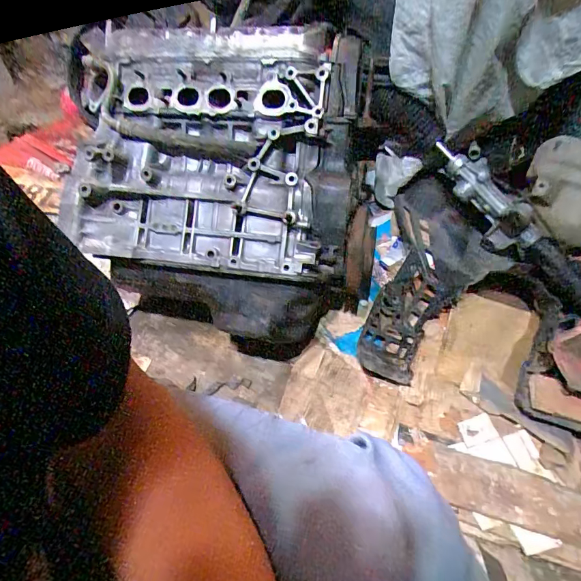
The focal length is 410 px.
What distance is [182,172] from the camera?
0.757 metres

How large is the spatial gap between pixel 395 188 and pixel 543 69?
0.348 meters

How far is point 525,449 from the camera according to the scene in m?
0.725

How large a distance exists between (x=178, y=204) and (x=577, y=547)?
849 millimetres

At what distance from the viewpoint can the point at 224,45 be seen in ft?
2.182

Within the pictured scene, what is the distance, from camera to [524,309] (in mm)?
853

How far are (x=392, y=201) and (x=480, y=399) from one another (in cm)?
47.4

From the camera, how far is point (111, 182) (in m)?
0.729

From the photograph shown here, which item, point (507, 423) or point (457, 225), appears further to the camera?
point (457, 225)

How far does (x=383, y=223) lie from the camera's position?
3.121 feet

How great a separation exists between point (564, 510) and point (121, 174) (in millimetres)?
928

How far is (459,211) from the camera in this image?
893 millimetres

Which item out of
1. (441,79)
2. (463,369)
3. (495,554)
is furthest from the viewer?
(463,369)

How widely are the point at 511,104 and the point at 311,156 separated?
1.524 ft

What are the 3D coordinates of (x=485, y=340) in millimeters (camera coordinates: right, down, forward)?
(399, 102, 846)

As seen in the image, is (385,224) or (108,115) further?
(385,224)

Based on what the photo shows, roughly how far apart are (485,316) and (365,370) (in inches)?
10.91

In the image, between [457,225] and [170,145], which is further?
[457,225]

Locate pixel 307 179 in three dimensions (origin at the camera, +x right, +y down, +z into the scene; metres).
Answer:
(0.029, -0.186, 0.693)

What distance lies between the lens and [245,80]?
66.4cm

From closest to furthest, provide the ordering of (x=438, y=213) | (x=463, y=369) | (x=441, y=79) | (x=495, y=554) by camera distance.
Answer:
(x=495, y=554) → (x=441, y=79) → (x=463, y=369) → (x=438, y=213)

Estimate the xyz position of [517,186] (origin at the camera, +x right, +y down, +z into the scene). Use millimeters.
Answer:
(445, -204, 815)

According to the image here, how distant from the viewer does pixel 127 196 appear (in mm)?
737
